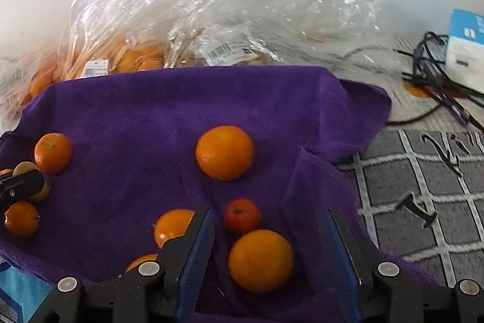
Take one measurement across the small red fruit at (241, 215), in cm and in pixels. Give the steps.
True size ≈ 2.2 cm
Edges: (224, 223), (259, 208)
Size in the image = √((259 − 224)² + (223 − 208)²) = 38 px
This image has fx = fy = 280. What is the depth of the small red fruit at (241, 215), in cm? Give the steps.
Depth = focal length × true size ÷ size in the image = 280 × 2.2 ÷ 38 = 16.2 cm
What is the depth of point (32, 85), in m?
0.29
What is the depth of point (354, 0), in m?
0.28
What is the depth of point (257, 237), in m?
0.14
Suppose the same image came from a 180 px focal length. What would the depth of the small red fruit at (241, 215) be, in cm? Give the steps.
Depth = focal length × true size ÷ size in the image = 180 × 2.2 ÷ 38 = 10.4 cm
